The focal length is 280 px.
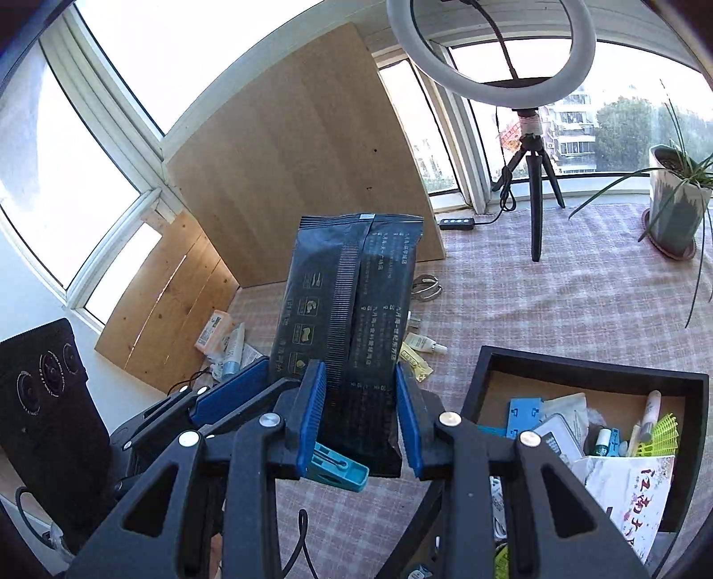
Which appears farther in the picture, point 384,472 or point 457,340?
point 457,340

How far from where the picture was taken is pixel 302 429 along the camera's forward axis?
0.074 meters

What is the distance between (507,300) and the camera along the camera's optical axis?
345 mm

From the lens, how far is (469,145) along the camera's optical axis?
14.86 inches

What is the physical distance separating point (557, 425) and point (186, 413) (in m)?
0.304

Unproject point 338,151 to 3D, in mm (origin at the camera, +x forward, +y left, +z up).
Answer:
(377, 29, 223)

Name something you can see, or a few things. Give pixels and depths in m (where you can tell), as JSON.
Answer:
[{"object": "turquoise clothes peg", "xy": [337, 470], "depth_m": 0.106}, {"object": "black box", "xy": [593, 367]}]

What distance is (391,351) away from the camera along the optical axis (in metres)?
0.119

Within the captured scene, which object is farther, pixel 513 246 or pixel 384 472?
pixel 513 246

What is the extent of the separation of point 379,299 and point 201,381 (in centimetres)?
61.0

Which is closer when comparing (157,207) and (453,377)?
(453,377)

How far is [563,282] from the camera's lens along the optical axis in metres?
0.311

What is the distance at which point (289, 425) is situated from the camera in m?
0.076

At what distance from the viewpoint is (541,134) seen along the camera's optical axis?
25.5cm

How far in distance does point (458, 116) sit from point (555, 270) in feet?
0.918

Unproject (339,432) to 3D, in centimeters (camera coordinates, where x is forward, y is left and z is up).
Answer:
(12.1, 0.9, -6.5)

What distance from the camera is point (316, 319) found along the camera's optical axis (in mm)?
134

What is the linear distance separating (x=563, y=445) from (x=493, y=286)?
0.817 ft
